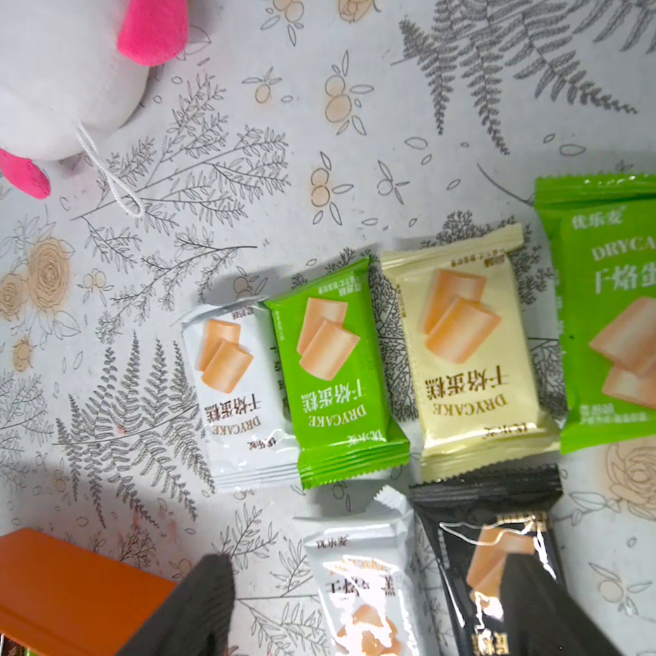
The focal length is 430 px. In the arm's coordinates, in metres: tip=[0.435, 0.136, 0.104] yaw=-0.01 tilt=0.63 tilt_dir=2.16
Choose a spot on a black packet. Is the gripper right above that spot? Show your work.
Black packet: pixel (484, 515)
Where the gripper would land: (440, 487)
Gap right in the picture ~ 0.016 m
Gap up in the picture ~ -0.007 m
Picture right, in the arm's axes = (cos(yaw), sin(yaw)) = (cos(-0.01), sin(-0.01)) = (1.000, -0.010)
Picture up, in the arm's axes = (-sin(yaw), cos(yaw)) = (0.010, 1.000)
Move = gap right * picture right + gap up * picture up = 0.016 * (1.000, -0.010) + (-0.007) * (0.010, 1.000) = (0.016, -0.007) m
Goal = tip + move = (0.435, 0.136) + (0.016, -0.007) = (0.451, 0.129) m
Length of the move = sqrt(0.016**2 + (-0.007)**2) = 0.017 m
Lined up (within 0.02 m)? 0.017 < 0.02, so yes
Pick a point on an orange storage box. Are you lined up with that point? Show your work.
Orange storage box: pixel (70, 602)
Where the gripper would land: (440, 487)
Gap right in the picture ~ -0.182 m
Gap up in the picture ~ -0.069 m
Picture right, in the arm's axes = (cos(yaw), sin(yaw)) = (cos(-0.01), sin(-0.01)) = (1.000, -0.010)
Picture up, in the arm's axes = (-sin(yaw), cos(yaw)) = (0.010, 1.000)
Move = gap right * picture right + gap up * picture up = -0.182 * (1.000, -0.010) + (-0.069) * (0.010, 1.000) = (-0.183, -0.067) m
Goal = tip + move = (0.435, 0.136) + (-0.183, -0.067) = (0.252, 0.069) m
Length of the move = sqrt((-0.183)**2 + (-0.067)**2) = 0.195 m
Lined up (within 0.02 m)? 0.195 >= 0.02, so no
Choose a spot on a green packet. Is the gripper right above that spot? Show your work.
Green packet: pixel (629, 227)
Where the gripper would land: (440, 487)
Gap right in the picture ~ 0.062 m
Gap up in the picture ~ 0.085 m
Picture right, in the arm's axes = (cos(yaw), sin(yaw)) = (cos(-0.01), sin(-0.01)) = (1.000, -0.010)
Picture up, in the arm's axes = (-sin(yaw), cos(yaw)) = (0.010, 1.000)
Move = gap right * picture right + gap up * picture up = 0.062 * (1.000, -0.010) + 0.085 * (0.010, 1.000) = (0.063, 0.084) m
Goal = tip + move = (0.435, 0.136) + (0.063, 0.084) = (0.498, 0.220) m
Length of the move = sqrt(0.063**2 + 0.084**2) = 0.105 m
Lined up (within 0.02 m)? 0.105 >= 0.02, so no
